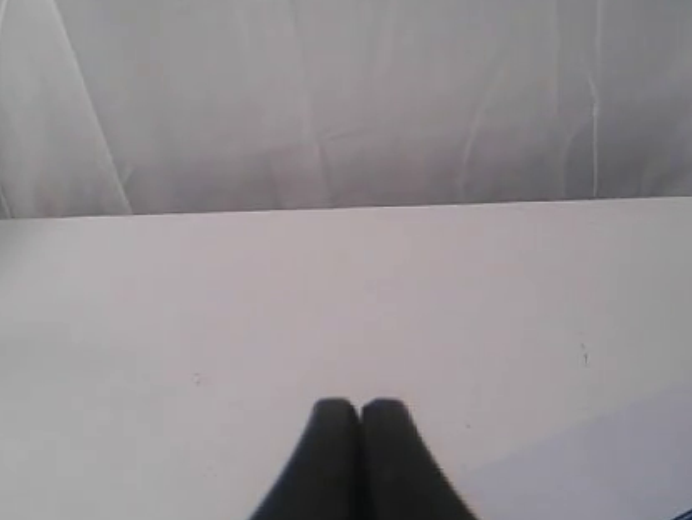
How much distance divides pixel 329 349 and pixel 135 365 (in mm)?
173

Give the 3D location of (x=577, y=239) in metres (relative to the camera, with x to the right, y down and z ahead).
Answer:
(0.233, -0.021, 0.824)

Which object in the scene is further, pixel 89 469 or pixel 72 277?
pixel 72 277

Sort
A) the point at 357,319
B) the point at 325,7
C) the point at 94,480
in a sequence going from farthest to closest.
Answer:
1. the point at 325,7
2. the point at 357,319
3. the point at 94,480

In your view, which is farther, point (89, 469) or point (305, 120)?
point (305, 120)

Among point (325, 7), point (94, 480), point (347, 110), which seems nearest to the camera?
point (94, 480)

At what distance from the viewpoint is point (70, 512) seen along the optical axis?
0.592m

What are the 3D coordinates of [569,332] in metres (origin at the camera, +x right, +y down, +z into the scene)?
(0.191, 0.062, 0.703)

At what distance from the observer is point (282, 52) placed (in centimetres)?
86.4

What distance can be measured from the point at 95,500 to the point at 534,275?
43.1 cm

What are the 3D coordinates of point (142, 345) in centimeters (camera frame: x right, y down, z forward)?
(-18.7, 7.9, 75.7)

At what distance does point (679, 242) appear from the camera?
0.798 meters

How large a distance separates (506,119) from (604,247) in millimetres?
175

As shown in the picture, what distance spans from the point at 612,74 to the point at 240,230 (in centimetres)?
42.8

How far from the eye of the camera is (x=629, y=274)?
2.504ft

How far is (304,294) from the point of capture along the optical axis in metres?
0.801

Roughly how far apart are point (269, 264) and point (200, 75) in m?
0.224

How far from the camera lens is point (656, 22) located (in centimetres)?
79.0

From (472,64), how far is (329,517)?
80.2 cm

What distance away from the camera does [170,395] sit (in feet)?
2.273

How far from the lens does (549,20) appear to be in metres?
0.803

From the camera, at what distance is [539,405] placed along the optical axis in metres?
0.635

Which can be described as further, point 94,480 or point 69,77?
point 69,77
